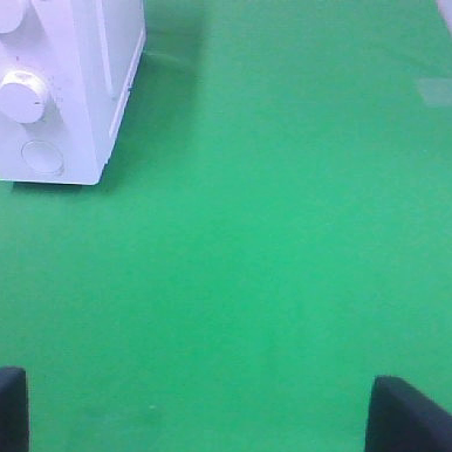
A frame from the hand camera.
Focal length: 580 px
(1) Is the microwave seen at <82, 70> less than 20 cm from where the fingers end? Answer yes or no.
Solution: No
